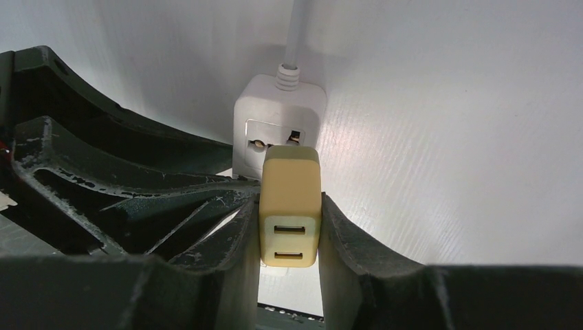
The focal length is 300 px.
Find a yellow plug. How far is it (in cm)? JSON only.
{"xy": [290, 199], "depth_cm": 12.1}
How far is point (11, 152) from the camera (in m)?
0.095
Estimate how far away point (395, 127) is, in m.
0.189
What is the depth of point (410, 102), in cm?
17.8
